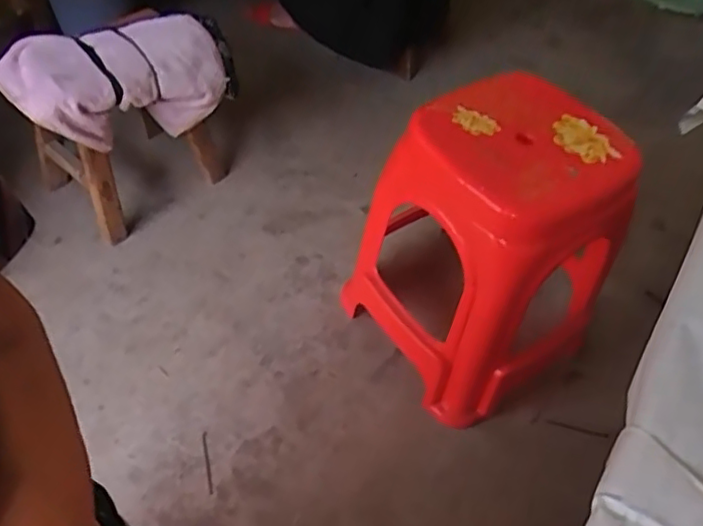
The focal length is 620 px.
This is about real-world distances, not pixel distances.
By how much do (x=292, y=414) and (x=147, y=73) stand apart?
70.3cm

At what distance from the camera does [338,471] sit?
1.033 m

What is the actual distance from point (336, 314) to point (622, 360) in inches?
21.88

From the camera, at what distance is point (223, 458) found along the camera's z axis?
3.471ft

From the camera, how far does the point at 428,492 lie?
1.005 m

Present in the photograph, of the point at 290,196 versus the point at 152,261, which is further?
the point at 290,196

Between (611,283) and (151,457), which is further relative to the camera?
(611,283)

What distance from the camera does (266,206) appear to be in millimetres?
1576

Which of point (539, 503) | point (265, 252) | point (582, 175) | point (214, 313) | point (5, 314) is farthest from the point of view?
point (265, 252)

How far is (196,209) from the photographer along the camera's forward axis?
4.624 feet

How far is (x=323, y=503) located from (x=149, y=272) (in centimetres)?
60.6

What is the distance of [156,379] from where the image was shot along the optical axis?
1.151 meters

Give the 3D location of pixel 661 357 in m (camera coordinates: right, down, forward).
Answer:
(0.275, 0.084, 0.548)

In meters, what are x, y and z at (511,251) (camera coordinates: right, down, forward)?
(0.221, -0.016, 0.857)

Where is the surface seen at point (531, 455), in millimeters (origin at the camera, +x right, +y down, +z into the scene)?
(310, 332, 1068)

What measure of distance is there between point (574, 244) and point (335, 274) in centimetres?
60.2

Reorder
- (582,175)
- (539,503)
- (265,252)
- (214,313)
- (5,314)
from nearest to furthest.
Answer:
(5,314) → (582,175) → (539,503) → (214,313) → (265,252)

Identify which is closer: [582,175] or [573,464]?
[582,175]

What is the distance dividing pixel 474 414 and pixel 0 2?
5.950 ft

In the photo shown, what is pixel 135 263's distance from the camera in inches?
51.67

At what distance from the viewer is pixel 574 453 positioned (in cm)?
108.0

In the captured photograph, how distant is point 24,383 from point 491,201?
2.082 feet

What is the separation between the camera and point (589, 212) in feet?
2.686
